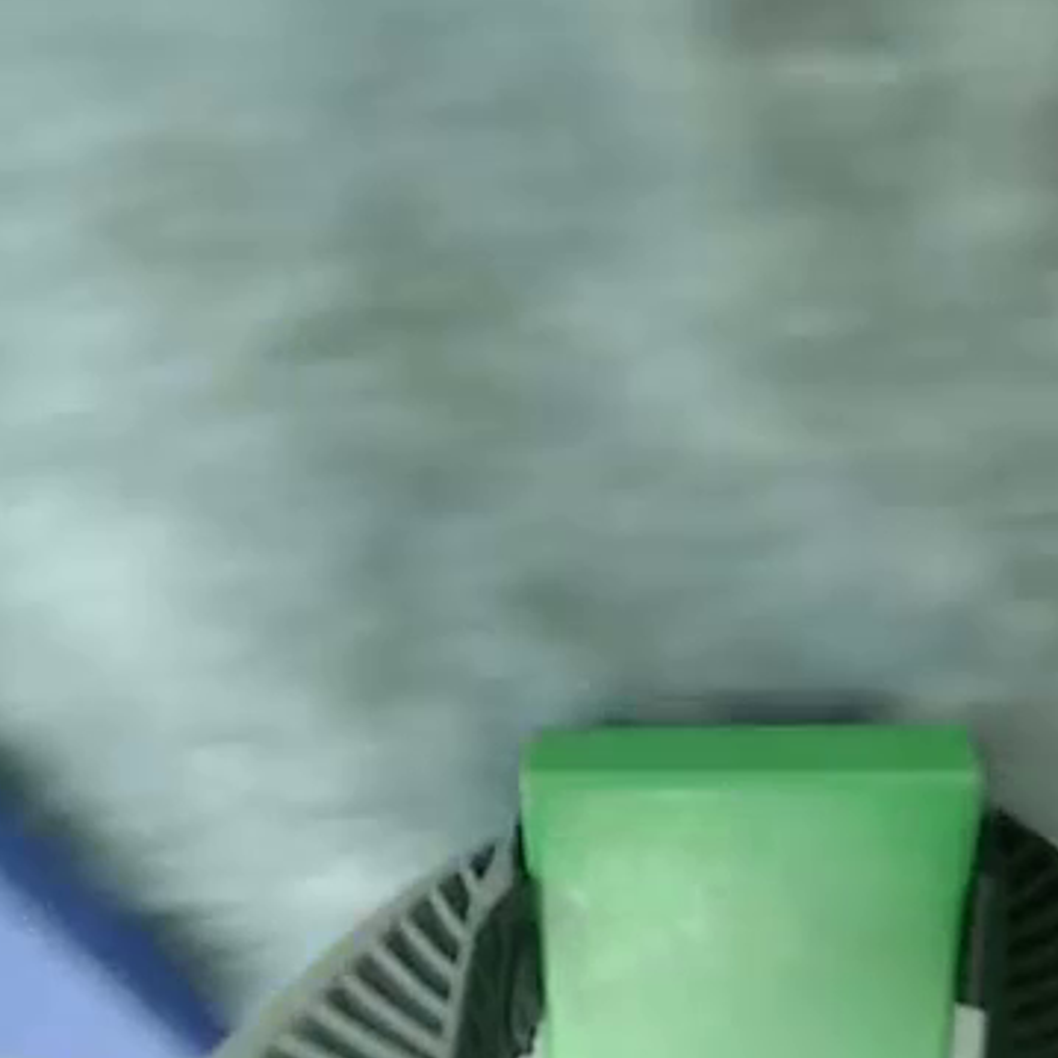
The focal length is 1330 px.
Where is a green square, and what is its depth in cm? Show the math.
Pixel: (752, 885)
Edges: (545, 920), (963, 915)
Span in the image = √((963 - 545)² + (920 - 915)²) = 418 px
True span ≈ 3.5 cm
Distance = focal length × true span / span in the image = 1330 × 3.5 / 418 = 11.1 cm
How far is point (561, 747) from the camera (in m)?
0.108
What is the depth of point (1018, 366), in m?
0.097
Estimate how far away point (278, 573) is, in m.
0.104
